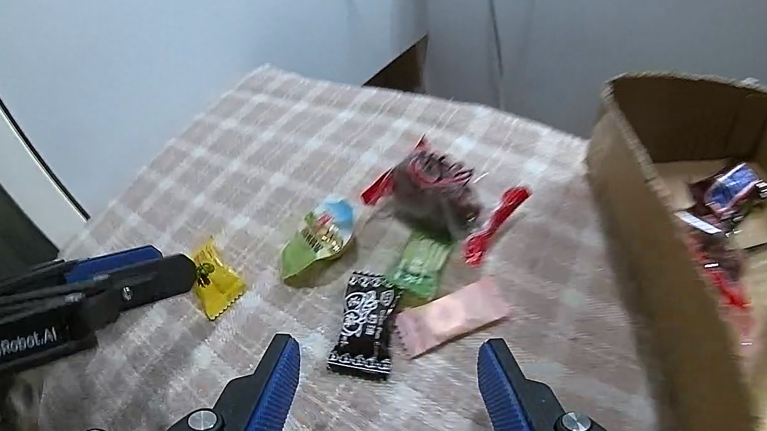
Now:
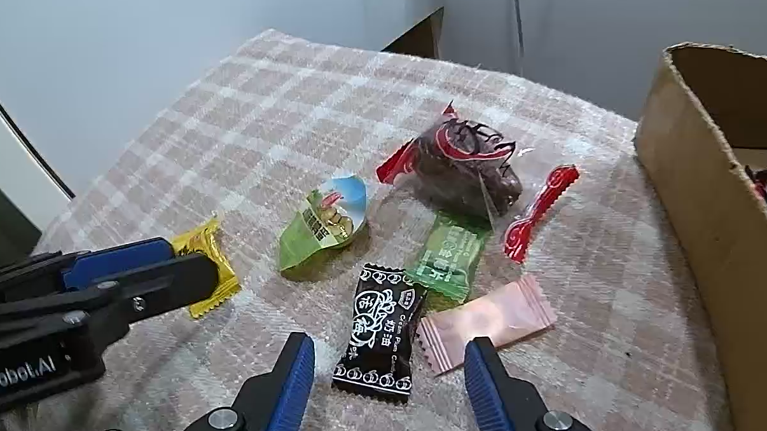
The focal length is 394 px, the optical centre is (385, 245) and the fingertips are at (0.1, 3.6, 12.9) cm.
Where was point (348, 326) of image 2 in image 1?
[339, 321]
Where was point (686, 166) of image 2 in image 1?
[624, 184]
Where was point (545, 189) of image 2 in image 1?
[500, 206]
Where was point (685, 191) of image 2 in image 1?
[625, 204]
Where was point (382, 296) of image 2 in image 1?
[367, 296]
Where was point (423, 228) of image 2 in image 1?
[400, 241]
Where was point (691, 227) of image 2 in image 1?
[632, 234]
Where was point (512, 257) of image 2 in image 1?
[471, 262]
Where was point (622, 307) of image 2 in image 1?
[568, 301]
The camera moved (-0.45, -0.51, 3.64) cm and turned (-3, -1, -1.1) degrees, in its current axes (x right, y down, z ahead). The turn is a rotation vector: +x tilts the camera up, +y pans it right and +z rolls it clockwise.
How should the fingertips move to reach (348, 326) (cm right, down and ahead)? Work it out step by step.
Same point in image 1: (339, 321)
Lens distortion: small
Without the rotation = (339, 321) rotated by (3, 1, 1.1) degrees = (345, 299)
Disparity in y = 299 - 326 = -27 px
Pixels from centre = 299 - 245 = 54 px
Depth = (focal length × move down - pixels from centre × move ahead) / disparity = (394 × (-0.51) - 54 × 3.64) / (-27) = (-200.94 - 196.56) / (-27) = -397.5 / (-27) = 14.7 cm
Right of the camera = (x - centre x) × depth / focal length = (348 - 385) × 14.7 / 394 = -1.4 cm
Down from the camera = (y - centre y) × depth / focal length = (326 - 245) × 14.7 / 394 = 3.0 cm
From the fingertips = (right, down, depth) - fingertips = (-1.4, 3.0, 14.7) - (0.1, 3.6, 12.9) = (-1.5, -0.6, 1.8) cm
Is that point where the fingertips would close? no
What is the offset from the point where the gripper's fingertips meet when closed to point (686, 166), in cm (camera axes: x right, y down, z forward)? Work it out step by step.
Same point in image 1: (624, 184)
Lens distortion: too large to triangulate
Depth ≈ 11.9 cm
Right of the camera ≈ 11.9 cm
Down from the camera ≈ -3.1 cm
From the fingertips = (right, down, depth) - fingertips = (11.9, -3.1, 11.9) - (0.1, 3.6, 12.9) = (11.8, -6.7, -1.0) cm
Is that point where the fingertips would close? no
